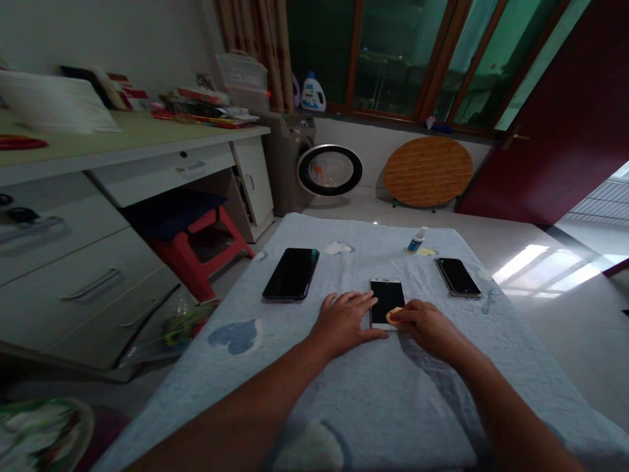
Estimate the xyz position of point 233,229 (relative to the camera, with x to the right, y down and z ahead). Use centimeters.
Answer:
(-36.3, -4.4, 112.1)

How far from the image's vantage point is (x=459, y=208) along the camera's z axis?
1810 millimetres

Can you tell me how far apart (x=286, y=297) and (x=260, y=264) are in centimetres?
15.9

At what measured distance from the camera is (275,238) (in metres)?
0.61

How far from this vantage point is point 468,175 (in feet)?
5.14

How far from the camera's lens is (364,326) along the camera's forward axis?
0.36 metres

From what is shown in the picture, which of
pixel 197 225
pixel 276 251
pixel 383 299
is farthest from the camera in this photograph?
pixel 197 225

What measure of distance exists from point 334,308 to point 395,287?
6.41 inches

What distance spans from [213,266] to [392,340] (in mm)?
919

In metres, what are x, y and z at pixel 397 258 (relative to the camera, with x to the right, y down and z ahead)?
(0.220, 0.083, 0.511)

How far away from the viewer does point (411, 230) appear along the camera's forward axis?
0.65m

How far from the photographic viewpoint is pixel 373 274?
0.47 m

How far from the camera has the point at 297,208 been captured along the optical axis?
1715mm

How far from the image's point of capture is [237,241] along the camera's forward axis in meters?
1.15

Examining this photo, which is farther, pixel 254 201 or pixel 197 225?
pixel 254 201

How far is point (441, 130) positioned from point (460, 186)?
2.202ft

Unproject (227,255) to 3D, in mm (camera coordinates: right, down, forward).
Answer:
(-387, 121, 1125)

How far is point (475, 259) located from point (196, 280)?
1068 mm

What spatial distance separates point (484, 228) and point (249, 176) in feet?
6.18

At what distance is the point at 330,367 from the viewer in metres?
0.31

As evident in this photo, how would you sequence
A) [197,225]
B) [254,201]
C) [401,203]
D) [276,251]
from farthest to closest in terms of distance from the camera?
[401,203] → [254,201] → [197,225] → [276,251]

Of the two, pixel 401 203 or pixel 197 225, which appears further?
pixel 401 203

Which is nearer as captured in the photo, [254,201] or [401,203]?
[254,201]
